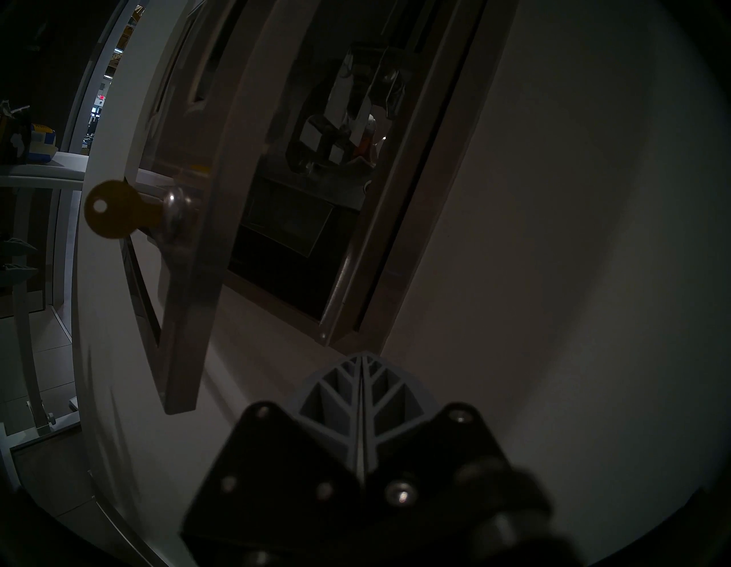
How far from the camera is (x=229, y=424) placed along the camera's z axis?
30.4 cm

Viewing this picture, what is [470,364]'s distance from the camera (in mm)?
207

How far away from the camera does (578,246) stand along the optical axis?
174 millimetres

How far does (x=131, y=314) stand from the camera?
36.4cm

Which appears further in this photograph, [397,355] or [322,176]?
[397,355]

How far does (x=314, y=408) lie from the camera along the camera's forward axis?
0.090 metres

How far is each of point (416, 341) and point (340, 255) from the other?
9.3 centimetres

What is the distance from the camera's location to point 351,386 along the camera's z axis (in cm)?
9.7

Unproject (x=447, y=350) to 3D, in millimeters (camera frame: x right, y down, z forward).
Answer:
(68, 54, 213)

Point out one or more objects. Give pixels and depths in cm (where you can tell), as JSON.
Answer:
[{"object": "dispenser", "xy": [379, 166], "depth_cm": 16.4}, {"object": "key", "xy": [112, 209]}]

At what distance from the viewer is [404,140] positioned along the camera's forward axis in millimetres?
158

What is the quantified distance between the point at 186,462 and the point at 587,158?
0.556 meters

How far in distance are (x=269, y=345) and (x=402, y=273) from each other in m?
0.155

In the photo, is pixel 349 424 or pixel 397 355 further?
pixel 397 355

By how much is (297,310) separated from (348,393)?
11.0 cm

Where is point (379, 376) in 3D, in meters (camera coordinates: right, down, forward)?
(0.007, 0.035, 0.101)

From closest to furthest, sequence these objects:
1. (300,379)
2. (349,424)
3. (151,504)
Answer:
1. (349,424)
2. (300,379)
3. (151,504)

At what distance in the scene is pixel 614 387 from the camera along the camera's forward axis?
17.0cm
